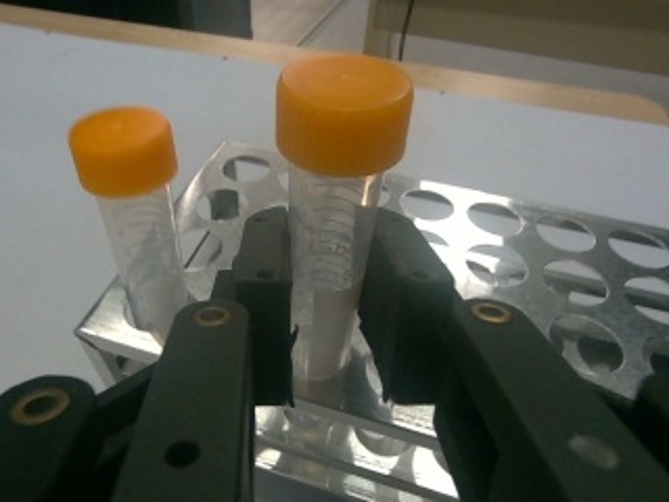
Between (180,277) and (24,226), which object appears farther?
(24,226)

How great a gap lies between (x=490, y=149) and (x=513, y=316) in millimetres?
285

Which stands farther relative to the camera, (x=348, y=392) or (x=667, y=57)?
(x=667, y=57)

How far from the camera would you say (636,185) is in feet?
1.041

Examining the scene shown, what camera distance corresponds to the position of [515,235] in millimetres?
160

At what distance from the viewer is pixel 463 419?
0.247 feet

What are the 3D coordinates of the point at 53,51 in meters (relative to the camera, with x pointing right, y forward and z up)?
(-0.270, 0.410, 0.192)

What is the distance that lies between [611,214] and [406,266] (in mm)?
265

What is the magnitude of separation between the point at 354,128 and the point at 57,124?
346mm

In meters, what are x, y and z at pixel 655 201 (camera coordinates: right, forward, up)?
(0.201, 0.305, 0.031)

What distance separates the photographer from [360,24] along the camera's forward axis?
8.193 feet

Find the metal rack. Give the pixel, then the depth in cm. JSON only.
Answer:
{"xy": [582, 272], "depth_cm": 15.0}

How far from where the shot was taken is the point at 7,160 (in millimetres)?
286

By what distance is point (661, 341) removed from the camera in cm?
13.2

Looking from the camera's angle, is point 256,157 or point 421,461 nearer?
point 421,461

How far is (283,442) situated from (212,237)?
2.63 inches

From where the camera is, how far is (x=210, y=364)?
6.0cm

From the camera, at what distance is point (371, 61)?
65 millimetres
